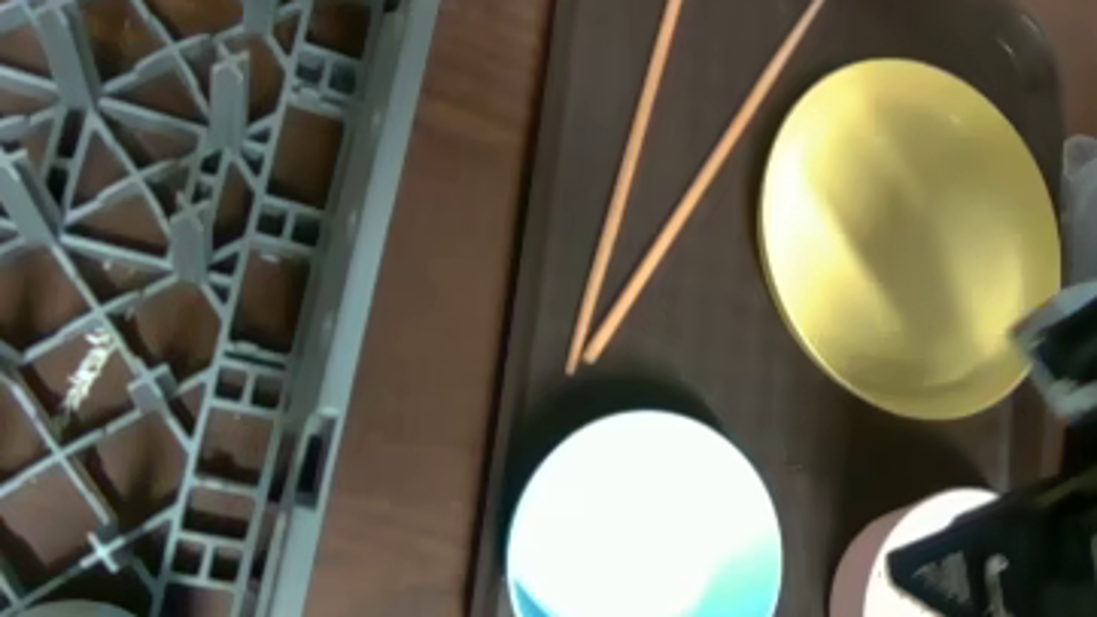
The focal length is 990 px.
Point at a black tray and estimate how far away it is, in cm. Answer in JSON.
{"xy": [709, 360], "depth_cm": 47.3}
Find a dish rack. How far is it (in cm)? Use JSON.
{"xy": [19, 71], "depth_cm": 37.0}
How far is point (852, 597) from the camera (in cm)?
46.3
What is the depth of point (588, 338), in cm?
45.2
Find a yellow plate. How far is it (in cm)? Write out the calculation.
Pixel: (910, 250)
Edges: (910, 62), (910, 414)
Span in pixels = 414 - 62 = 352 px
Actual span ~ 18.5 cm
Distance from the camera = focal length * actual span / span in pixels = 990 * 18.5 / 352 = 52.0 cm
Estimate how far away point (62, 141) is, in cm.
37.3
